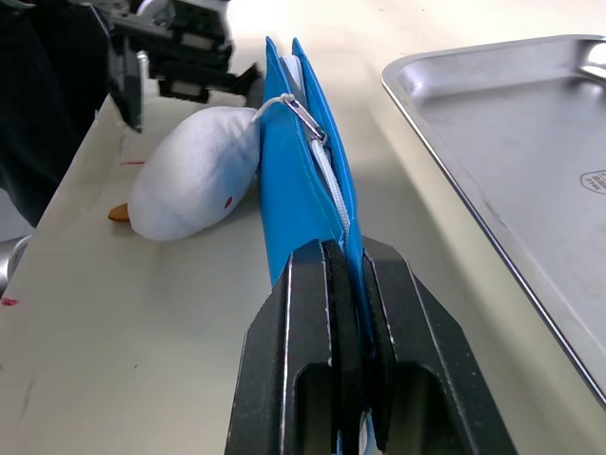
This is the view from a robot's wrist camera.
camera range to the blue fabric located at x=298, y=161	0.12 metres
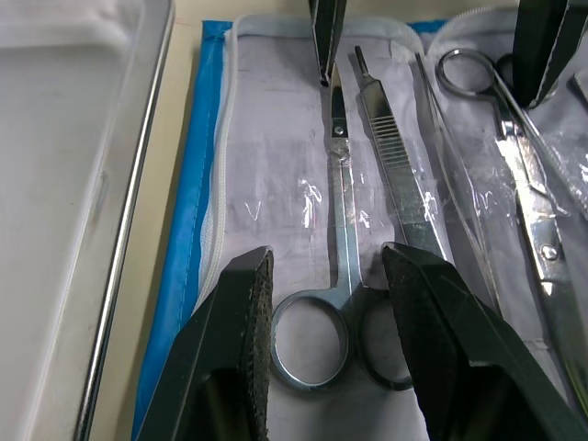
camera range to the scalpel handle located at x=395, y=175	0.12 metres
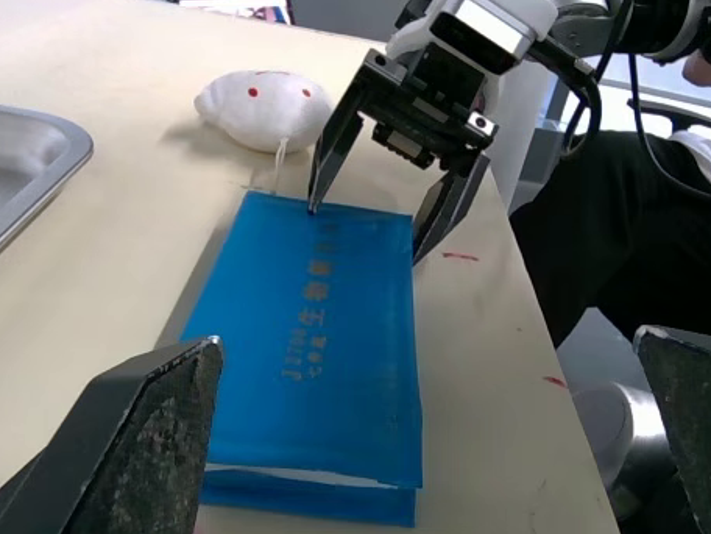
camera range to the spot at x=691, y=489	0.08 metres
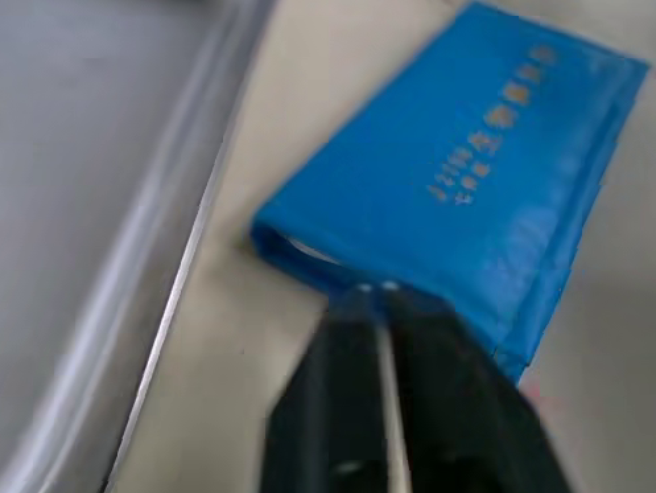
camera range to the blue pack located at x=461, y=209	0.16 metres
